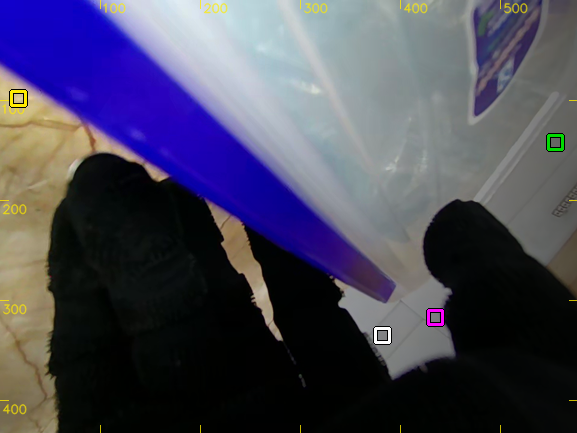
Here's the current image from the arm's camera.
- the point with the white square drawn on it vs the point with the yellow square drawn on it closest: The point with the yellow square drawn on it.
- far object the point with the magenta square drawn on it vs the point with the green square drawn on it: The point with the green square drawn on it.
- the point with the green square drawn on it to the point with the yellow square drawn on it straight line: 0.503 metres.
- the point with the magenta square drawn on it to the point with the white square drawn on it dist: 0.054 metres.
